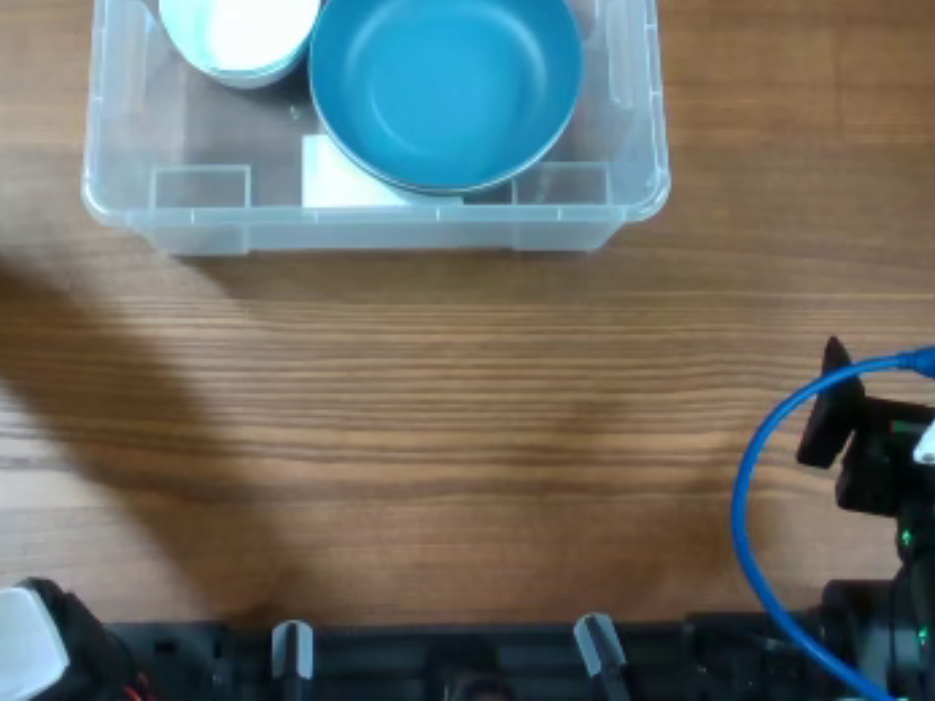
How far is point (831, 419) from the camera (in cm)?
68.6
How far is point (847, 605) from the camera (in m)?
0.700
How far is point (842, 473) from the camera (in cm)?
69.6
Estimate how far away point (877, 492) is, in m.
0.688
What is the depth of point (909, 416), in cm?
67.0
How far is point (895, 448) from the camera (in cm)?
66.4
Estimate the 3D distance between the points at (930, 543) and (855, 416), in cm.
8.0
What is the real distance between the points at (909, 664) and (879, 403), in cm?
14.9
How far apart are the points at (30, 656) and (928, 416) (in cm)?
49.8
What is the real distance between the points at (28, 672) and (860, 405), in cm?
46.6
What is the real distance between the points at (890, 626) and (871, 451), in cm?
10.8
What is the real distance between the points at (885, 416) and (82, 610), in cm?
47.3
